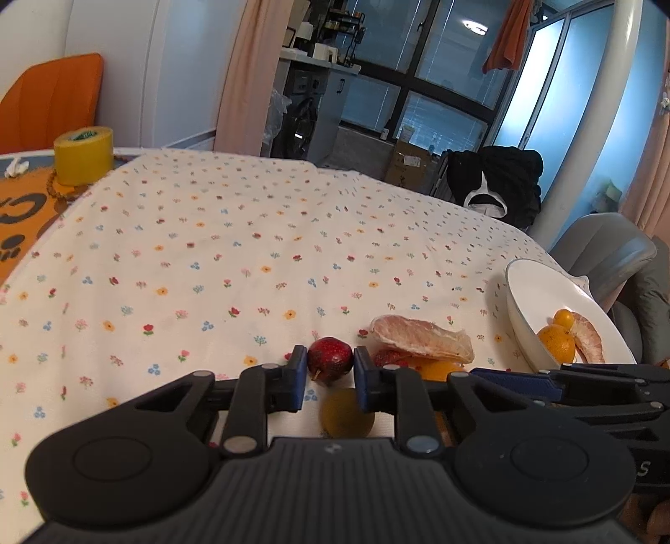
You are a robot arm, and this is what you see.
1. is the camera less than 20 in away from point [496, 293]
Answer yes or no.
yes
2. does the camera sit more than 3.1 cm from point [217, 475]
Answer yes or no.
yes
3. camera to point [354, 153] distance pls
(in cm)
about 261.4 cm
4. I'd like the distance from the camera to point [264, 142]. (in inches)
about 52.7 in
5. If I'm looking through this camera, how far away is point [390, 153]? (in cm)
about 247.5 cm
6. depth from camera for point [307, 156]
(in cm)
about 208.7 cm
